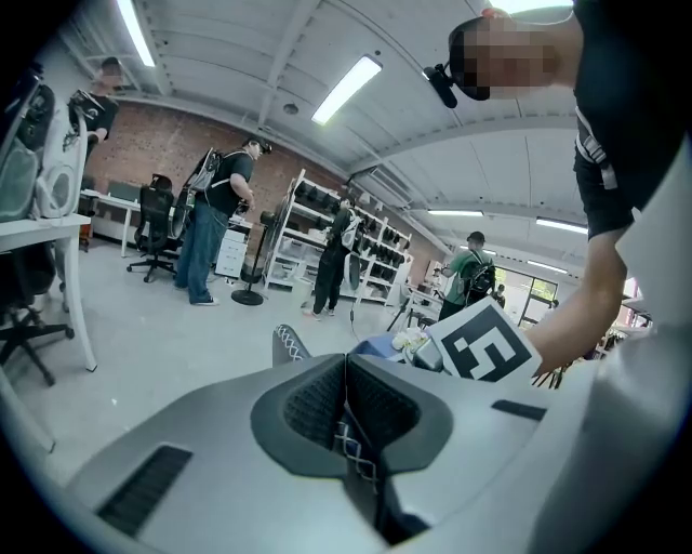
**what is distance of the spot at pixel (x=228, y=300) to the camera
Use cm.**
175.0

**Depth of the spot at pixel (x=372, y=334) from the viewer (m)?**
2.352

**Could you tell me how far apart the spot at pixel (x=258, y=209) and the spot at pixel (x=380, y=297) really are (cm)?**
352.4

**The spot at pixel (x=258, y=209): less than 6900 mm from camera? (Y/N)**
Y

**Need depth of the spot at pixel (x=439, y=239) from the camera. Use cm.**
519.6

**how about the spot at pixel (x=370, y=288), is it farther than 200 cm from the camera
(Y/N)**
Y

